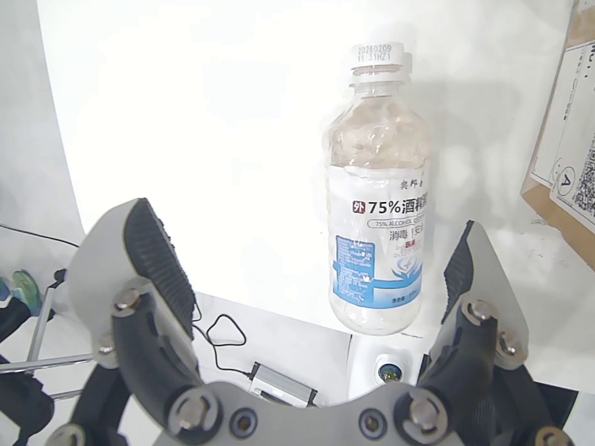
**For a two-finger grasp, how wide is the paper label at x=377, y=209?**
5.5 cm

